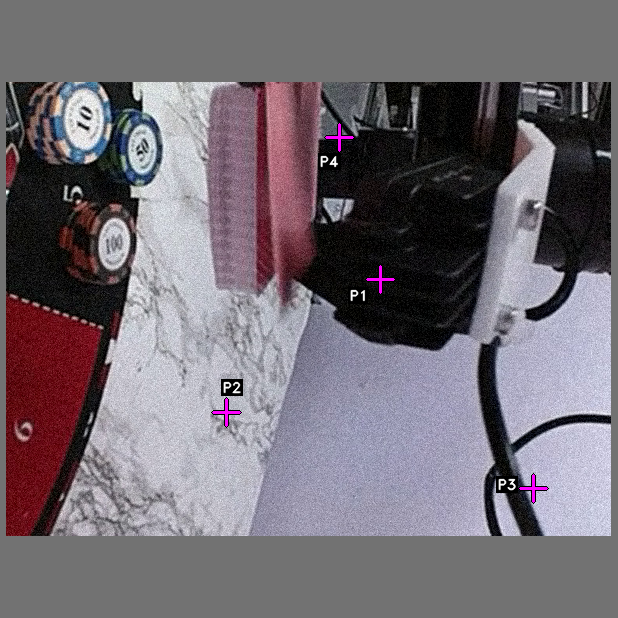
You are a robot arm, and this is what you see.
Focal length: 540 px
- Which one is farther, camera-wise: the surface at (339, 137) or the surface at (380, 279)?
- the surface at (339, 137)
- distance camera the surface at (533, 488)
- ~22.8 inches
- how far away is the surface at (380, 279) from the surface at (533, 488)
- ~22.9 inches
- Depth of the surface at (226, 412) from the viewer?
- ~18.4 inches
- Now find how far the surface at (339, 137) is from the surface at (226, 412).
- ~12.0 inches
